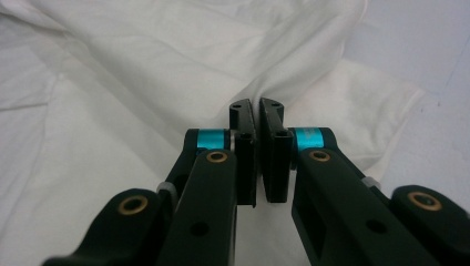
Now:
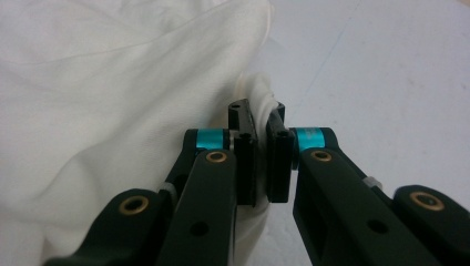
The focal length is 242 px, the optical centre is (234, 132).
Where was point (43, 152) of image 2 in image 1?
hidden
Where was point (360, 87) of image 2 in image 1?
out of view
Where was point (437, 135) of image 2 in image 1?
out of view
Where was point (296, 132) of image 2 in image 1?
on the gripper
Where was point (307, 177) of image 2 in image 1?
on the gripper
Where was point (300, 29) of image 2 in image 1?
out of view
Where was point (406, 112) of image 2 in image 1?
out of view
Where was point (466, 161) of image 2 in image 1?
out of view
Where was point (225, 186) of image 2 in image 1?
on the gripper
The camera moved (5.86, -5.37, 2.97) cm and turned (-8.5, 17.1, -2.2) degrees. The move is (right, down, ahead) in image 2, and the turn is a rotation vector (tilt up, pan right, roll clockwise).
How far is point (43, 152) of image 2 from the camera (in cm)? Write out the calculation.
Same point in image 1: hidden, so can't triangulate
Estimated depth ≈ 10.9 cm
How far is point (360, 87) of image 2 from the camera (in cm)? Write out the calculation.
Same point in image 1: out of view, so can't triangulate
Estimated depth ≈ 16.9 cm
